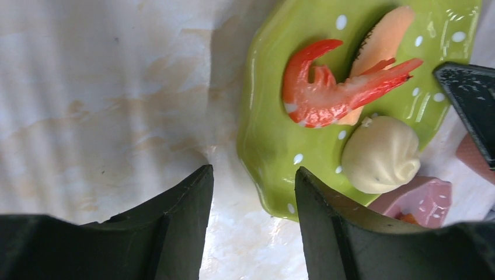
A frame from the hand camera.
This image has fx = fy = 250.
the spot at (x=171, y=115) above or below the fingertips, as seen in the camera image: above
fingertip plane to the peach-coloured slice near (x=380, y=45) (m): 0.055
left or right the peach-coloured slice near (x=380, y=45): right
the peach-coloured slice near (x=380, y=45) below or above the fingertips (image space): above
